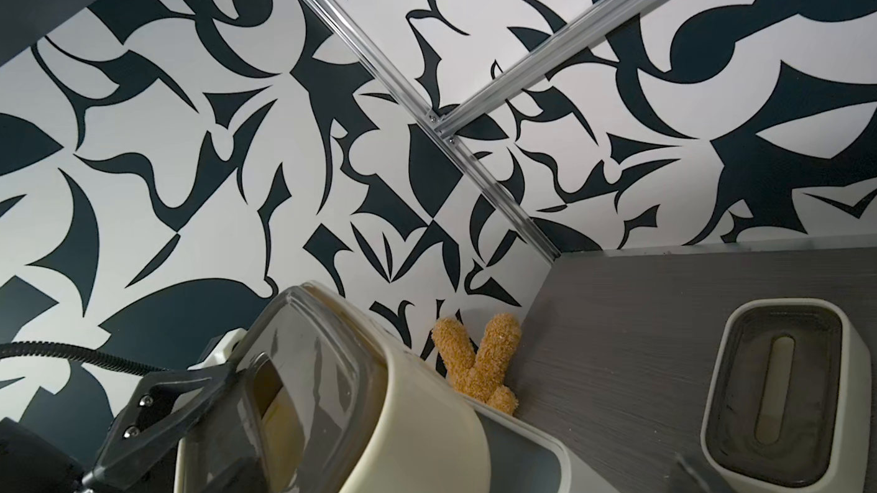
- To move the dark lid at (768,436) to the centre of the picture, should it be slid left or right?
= left
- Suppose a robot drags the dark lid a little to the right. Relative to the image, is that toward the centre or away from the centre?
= away from the centre
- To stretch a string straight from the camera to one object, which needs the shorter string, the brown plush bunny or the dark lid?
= the dark lid
